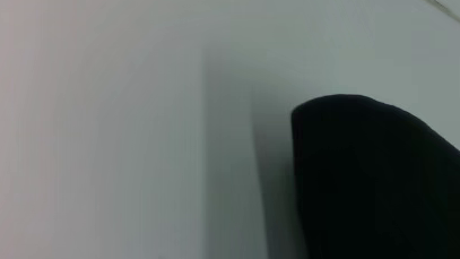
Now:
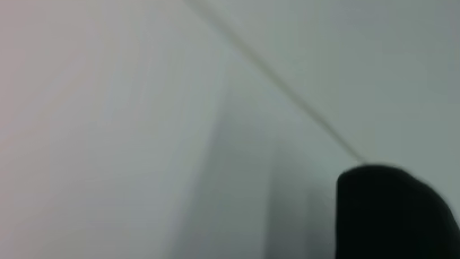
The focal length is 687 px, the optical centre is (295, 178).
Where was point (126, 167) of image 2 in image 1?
out of view
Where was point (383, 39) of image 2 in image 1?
out of view
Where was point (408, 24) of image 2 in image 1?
out of view
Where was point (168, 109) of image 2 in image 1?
out of view
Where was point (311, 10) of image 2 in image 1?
out of view
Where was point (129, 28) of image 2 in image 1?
out of view
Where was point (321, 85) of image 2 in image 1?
out of view
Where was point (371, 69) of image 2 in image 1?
out of view
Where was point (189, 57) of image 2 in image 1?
out of view
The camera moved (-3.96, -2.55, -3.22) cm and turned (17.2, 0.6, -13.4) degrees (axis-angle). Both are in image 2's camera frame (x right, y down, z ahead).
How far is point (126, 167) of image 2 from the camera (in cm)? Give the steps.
Same point in image 1: out of view, so can't triangulate
Depth by eye ≈ 19.9 cm
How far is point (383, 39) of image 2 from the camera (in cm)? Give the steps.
Same point in image 1: out of view, so can't triangulate
Depth by eye ≈ 40.3 cm
